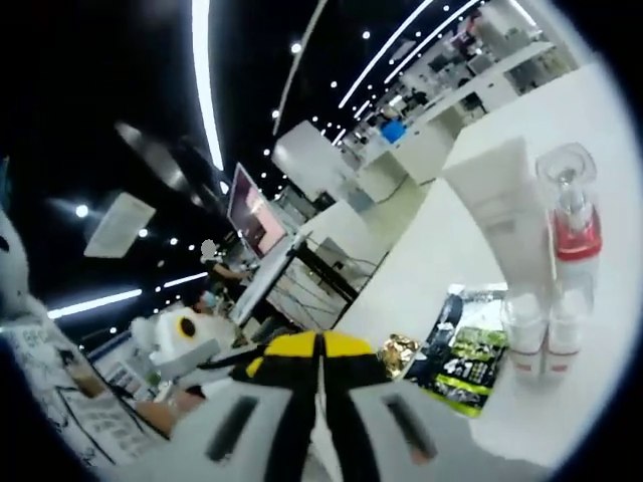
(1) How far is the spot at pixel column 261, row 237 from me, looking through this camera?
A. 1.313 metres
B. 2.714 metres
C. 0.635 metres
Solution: C
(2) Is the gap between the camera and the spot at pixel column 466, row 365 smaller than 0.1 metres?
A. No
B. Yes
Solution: A
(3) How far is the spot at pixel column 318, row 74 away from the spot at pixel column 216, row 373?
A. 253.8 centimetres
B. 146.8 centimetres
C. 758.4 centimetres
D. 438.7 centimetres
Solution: D
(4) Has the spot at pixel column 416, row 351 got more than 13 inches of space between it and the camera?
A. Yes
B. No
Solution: B
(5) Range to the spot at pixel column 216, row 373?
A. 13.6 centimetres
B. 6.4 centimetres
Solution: A
